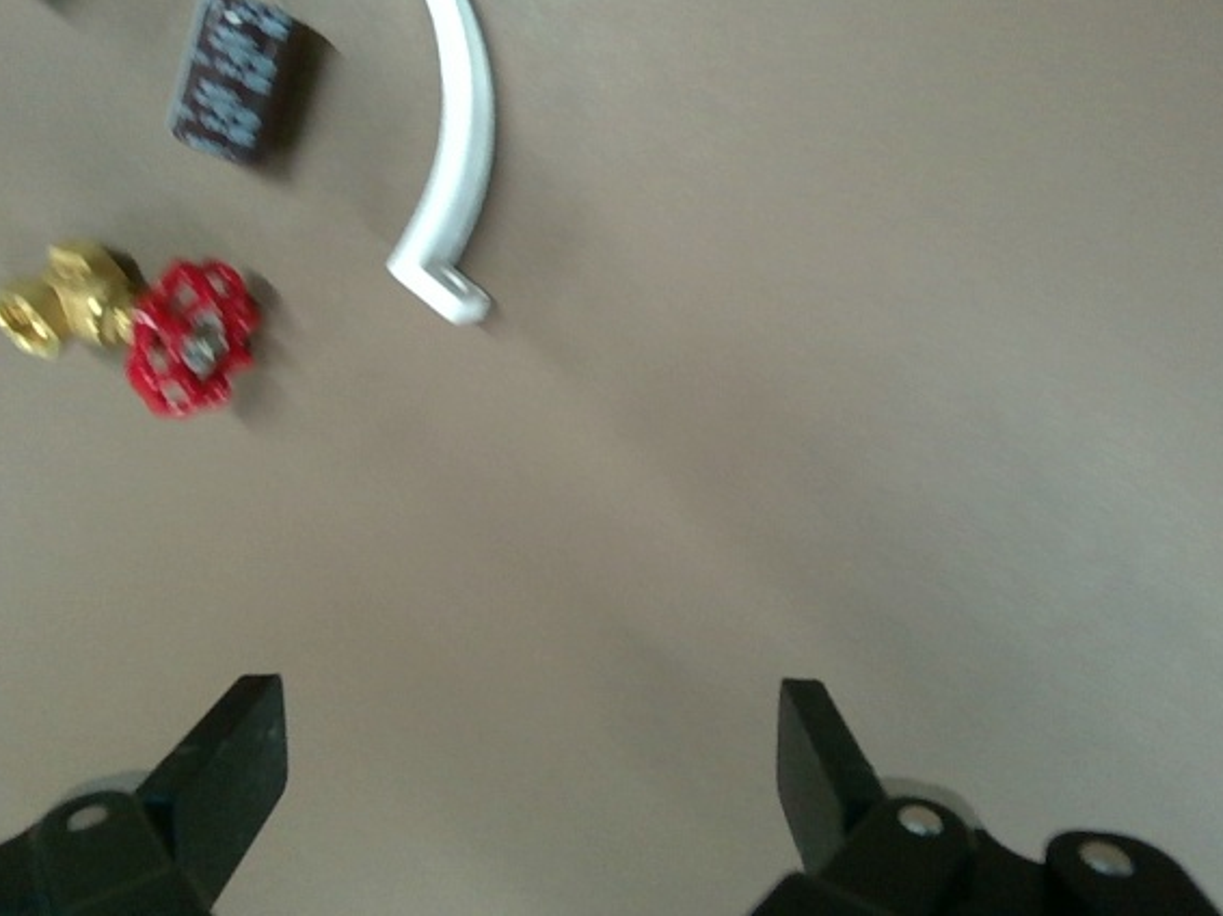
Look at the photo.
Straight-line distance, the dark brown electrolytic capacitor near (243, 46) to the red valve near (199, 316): 8.1cm.
